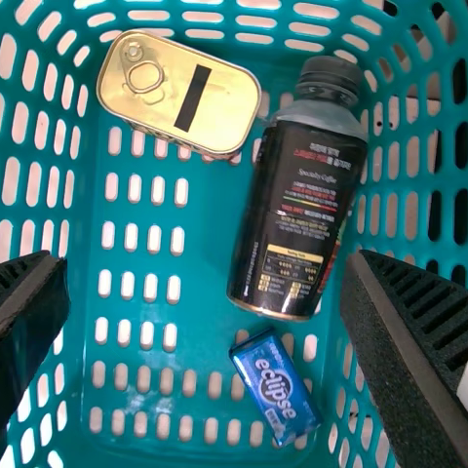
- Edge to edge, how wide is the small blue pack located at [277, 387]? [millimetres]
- Roughly 37 millimetres.
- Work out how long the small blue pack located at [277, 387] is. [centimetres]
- It measures roughly 7.8 centimetres.
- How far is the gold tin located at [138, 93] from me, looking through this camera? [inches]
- Maybe 9.5 inches.
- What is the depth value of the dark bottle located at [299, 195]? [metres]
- Estimated at 0.224 metres.
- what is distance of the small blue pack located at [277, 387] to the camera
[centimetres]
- Somewhere near 27.3 centimetres.
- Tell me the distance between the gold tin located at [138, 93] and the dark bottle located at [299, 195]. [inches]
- ~4.7 inches
